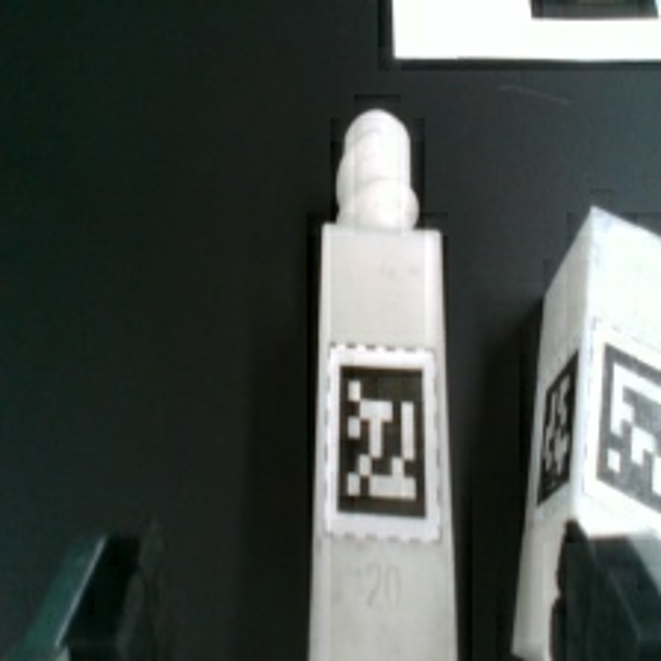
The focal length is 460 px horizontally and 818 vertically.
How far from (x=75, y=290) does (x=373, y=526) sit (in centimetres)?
10.6

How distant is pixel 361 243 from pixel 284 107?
6.2 cm

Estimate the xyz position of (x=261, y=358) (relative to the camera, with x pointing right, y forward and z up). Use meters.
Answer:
(-0.023, 0.143, -0.006)

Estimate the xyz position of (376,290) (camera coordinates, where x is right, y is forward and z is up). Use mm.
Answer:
(10, 115, 5)

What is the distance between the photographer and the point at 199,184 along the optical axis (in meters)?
0.158

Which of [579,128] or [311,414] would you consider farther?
[579,128]

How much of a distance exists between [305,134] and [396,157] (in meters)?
0.044

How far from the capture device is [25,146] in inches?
6.35

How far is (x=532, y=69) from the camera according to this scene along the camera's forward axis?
170mm

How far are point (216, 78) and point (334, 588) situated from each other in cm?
11.5

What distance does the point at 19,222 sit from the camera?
0.154 metres

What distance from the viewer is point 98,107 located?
0.165 metres

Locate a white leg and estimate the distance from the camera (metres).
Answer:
(376, 355), 0.111 metres

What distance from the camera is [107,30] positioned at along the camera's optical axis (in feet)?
0.570

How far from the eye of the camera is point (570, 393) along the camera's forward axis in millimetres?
116

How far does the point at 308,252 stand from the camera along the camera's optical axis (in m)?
0.152

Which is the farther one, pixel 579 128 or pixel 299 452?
pixel 579 128

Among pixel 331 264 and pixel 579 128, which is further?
pixel 579 128
